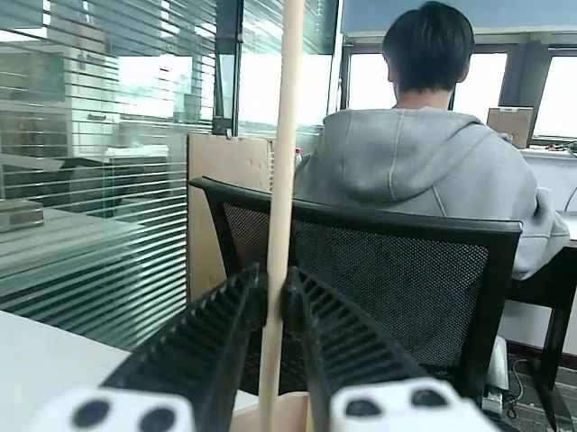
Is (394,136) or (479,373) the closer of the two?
(479,373)

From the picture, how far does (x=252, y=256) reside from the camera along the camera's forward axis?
2.355ft

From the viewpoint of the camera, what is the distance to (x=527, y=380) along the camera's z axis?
1.763m

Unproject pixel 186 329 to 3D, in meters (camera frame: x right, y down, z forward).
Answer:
(-0.027, 0.028, 0.099)

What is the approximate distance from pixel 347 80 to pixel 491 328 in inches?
75.84

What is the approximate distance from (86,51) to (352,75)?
5.282ft

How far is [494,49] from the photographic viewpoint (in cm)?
196.2

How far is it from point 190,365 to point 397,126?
30.41 inches

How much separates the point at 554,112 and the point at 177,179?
1.759 meters

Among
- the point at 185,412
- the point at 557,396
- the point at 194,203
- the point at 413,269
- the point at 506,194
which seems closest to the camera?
the point at 185,412

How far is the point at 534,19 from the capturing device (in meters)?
1.765

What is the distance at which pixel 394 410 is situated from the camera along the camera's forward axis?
72mm

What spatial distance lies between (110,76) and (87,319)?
1.896 feet

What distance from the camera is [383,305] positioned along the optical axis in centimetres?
61.9

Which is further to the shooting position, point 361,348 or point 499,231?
point 499,231

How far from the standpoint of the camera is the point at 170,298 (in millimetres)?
1195

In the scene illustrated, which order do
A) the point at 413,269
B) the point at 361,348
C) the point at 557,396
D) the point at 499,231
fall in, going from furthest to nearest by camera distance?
the point at 557,396
the point at 413,269
the point at 499,231
the point at 361,348

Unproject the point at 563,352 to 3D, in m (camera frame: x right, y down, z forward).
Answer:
(1.266, 0.648, 1.935)

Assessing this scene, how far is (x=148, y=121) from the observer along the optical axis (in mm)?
1089

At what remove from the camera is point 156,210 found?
1138 mm

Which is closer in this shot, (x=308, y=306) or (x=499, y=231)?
(x=308, y=306)

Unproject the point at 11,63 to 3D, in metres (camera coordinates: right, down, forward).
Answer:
(-0.544, -0.292, 0.771)

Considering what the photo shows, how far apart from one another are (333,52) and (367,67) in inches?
8.15
